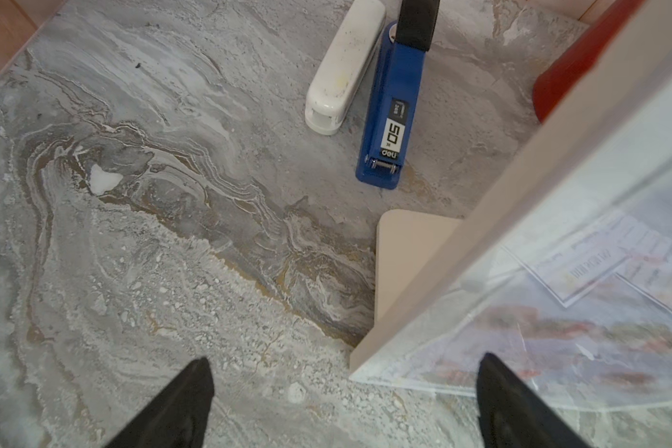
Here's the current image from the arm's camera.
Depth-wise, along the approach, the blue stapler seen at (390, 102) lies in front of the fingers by 15.7 centimetres.
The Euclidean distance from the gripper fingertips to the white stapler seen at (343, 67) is 18.4 centimetres.
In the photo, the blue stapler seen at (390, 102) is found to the right of the gripper.
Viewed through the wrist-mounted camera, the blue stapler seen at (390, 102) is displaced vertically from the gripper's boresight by 3.6 centimetres up.
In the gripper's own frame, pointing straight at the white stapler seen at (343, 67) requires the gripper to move up.
